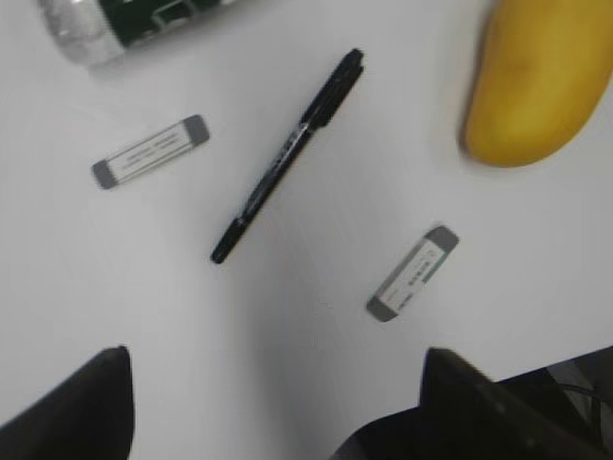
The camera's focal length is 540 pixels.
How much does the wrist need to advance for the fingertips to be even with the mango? Roughly 0.169 meters.
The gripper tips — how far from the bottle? Roughly 0.211 meters.
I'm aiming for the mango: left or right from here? Right.
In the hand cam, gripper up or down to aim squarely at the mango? Up.
